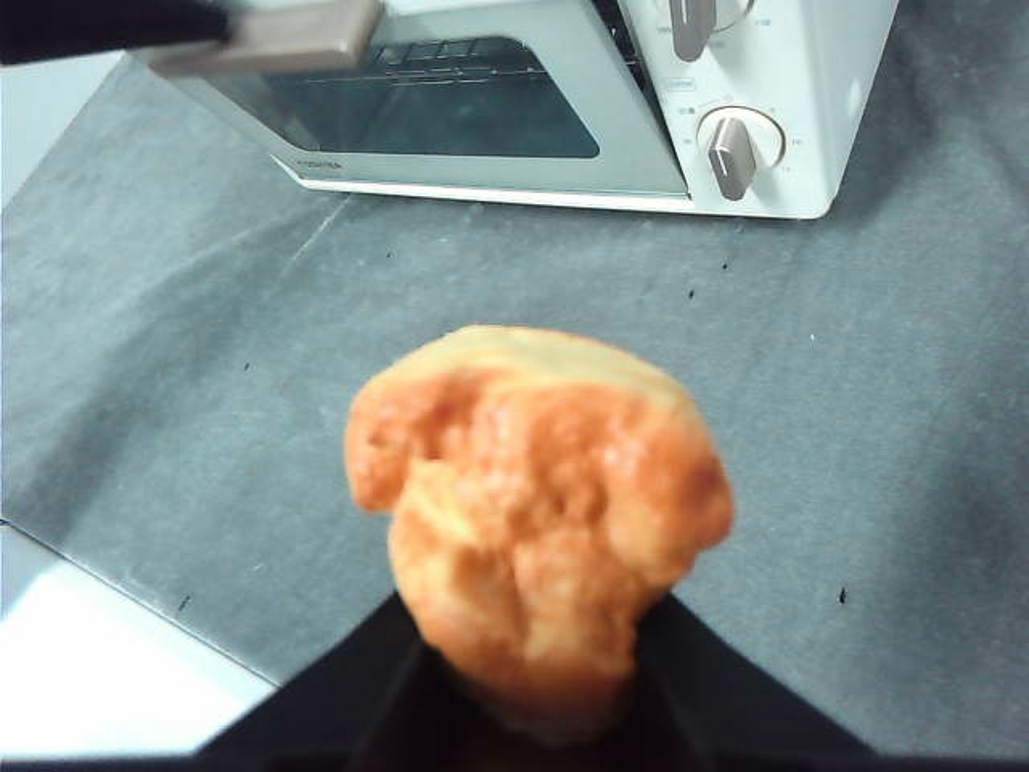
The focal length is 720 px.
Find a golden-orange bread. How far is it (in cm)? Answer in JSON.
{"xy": [539, 500], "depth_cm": 8.0}
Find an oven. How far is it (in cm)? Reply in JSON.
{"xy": [772, 66], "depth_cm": 26.7}
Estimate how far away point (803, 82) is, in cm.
26.9
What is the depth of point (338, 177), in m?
0.491
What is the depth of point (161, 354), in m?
0.532
